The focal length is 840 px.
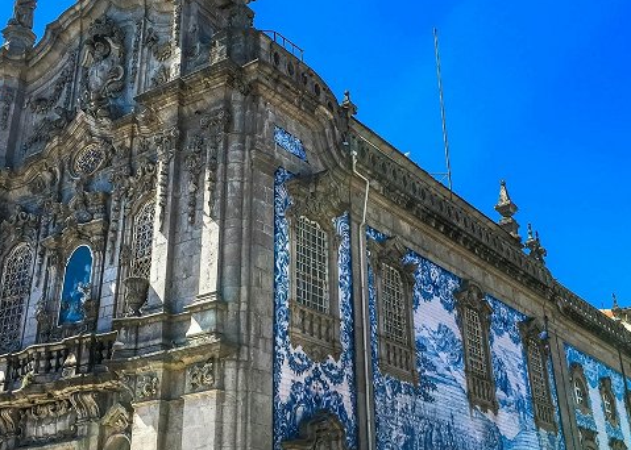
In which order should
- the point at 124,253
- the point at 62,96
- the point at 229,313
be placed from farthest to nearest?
the point at 62,96
the point at 124,253
the point at 229,313

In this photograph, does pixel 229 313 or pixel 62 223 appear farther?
pixel 62 223

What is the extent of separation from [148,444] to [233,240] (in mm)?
3834

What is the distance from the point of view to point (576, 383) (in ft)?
90.9

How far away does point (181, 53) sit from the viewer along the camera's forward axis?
18053mm

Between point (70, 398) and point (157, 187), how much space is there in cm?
447

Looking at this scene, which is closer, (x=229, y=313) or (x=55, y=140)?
(x=229, y=313)

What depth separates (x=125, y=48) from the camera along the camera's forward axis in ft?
66.2

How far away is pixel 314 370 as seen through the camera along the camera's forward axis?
16005 millimetres

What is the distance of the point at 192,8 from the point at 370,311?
784 cm

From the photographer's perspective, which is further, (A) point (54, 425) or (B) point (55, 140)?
(B) point (55, 140)

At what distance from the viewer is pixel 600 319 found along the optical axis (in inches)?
1240

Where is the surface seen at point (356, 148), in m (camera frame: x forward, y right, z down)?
(19.52, 0.96, -1.81)

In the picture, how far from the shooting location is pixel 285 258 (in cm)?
1621

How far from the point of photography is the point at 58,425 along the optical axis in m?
16.9

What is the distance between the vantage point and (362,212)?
19.1 meters

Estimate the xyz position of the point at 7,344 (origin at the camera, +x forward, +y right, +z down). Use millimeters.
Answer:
(19337, -7068, 2729)

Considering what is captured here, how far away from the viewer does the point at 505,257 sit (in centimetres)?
2509

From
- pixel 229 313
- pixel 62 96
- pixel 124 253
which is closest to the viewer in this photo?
pixel 229 313

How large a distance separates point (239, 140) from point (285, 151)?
1240 millimetres

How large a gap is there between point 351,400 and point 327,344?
4.17ft

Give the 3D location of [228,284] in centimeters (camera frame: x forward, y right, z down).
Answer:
(1498, -155, 107)

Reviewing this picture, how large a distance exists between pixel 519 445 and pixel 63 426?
12207 mm
